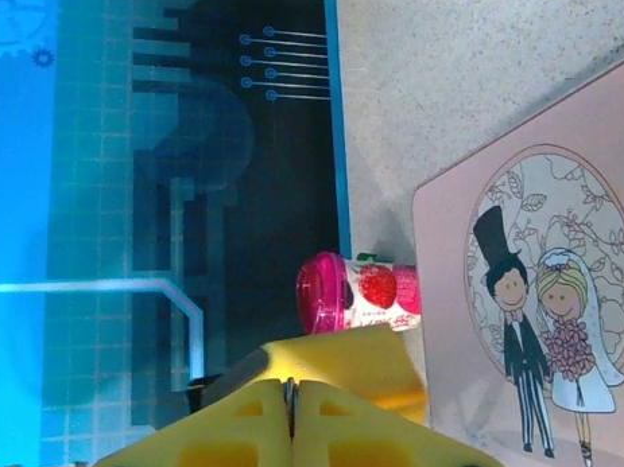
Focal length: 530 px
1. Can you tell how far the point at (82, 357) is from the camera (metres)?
0.681
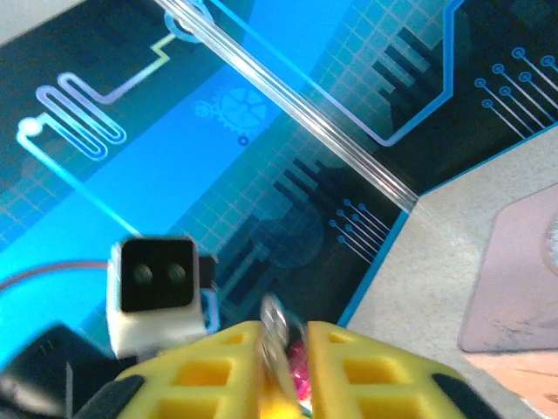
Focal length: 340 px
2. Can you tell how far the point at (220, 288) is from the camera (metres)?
0.706
